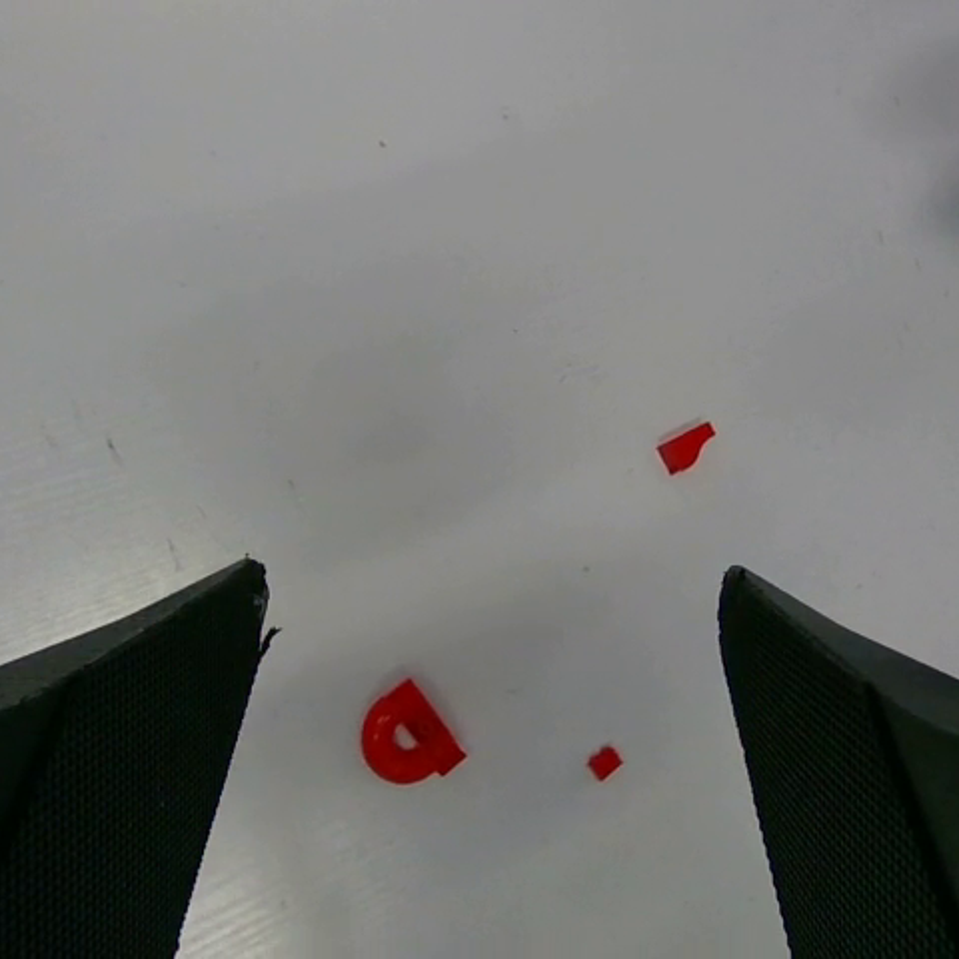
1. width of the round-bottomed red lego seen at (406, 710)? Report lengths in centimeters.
4.0 centimeters
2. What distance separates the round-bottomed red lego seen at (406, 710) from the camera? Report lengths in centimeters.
38.4 centimeters
